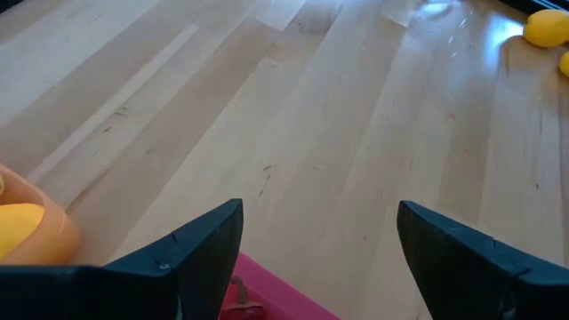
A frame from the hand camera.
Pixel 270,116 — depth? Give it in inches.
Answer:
11.6 in from the camera.
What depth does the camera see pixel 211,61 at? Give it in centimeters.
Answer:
The depth is 31.1 cm.
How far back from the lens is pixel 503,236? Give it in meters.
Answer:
I'd say 0.291 m.
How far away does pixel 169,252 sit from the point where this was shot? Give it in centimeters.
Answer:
6.5 cm or so.
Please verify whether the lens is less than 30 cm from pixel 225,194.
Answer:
yes
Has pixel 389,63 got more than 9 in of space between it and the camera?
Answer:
yes
